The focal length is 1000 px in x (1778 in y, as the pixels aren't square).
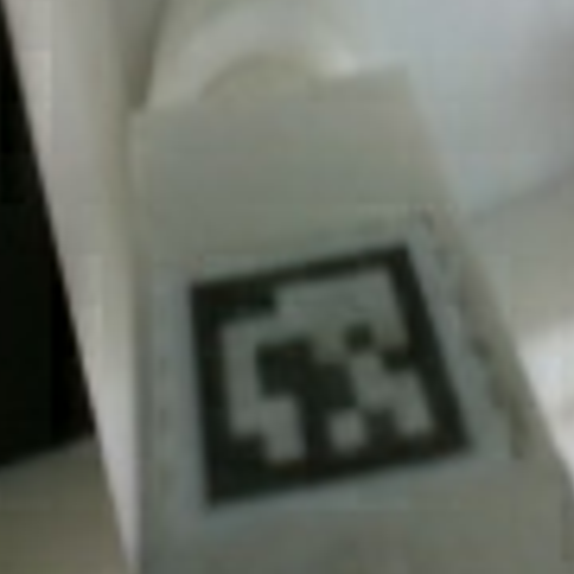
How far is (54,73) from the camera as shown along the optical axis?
0.123m

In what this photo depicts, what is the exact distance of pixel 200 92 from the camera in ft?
0.402

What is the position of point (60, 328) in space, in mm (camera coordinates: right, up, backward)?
(-36, -4, -160)

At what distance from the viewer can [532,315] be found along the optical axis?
0.139 meters

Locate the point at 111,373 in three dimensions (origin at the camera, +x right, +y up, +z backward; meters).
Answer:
(-0.023, -0.006, -0.131)

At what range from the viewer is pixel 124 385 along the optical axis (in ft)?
0.434

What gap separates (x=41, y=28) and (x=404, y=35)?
5.5 centimetres

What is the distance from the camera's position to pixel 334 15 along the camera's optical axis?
0.413 ft

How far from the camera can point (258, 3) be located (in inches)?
4.75

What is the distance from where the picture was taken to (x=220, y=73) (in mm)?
122

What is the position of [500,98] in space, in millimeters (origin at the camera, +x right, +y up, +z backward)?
(33, 16, -153)

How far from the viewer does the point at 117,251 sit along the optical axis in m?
0.130

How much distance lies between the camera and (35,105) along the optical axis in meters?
0.123
